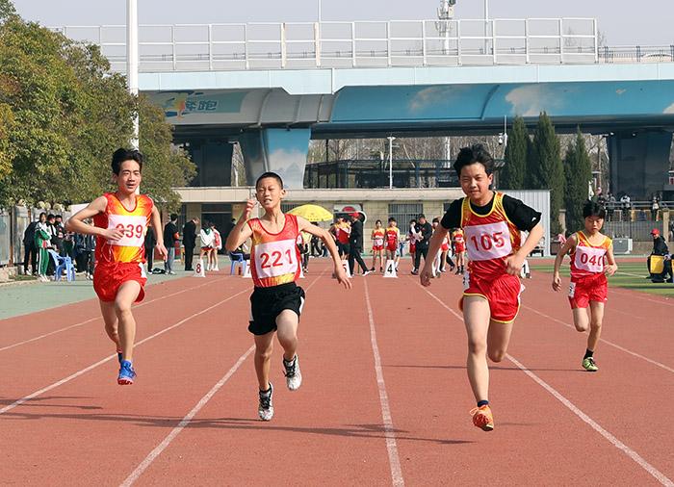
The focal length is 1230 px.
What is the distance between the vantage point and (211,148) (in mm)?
72625

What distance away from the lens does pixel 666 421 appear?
9016mm

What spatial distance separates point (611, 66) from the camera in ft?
209

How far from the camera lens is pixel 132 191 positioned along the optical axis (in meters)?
10.2

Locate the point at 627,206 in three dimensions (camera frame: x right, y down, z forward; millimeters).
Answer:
(16077, -2053, 68312)

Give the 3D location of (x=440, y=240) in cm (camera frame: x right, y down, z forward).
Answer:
(73, -2, 873)

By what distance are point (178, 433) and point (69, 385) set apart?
314 centimetres

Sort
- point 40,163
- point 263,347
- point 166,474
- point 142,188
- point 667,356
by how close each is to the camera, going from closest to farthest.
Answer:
point 166,474 → point 263,347 → point 667,356 → point 40,163 → point 142,188

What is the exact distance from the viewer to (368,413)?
9414 millimetres

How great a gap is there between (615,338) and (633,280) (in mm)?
18985

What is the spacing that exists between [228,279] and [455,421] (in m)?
27.2

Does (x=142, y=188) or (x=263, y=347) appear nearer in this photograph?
(x=263, y=347)

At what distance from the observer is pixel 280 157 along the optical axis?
68.1m

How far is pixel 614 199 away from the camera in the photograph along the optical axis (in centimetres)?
7000

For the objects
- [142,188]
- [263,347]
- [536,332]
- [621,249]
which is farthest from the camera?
[621,249]

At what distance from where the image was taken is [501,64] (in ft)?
206

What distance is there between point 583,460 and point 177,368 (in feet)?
19.9

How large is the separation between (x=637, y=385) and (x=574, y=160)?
57.4 m

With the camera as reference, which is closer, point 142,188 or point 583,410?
point 583,410

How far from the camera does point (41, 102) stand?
31.3 m

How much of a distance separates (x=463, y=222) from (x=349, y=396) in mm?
2537

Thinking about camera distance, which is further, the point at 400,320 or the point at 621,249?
the point at 621,249

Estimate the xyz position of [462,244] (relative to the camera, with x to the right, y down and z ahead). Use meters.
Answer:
(3.81, 0.04, 37.41)
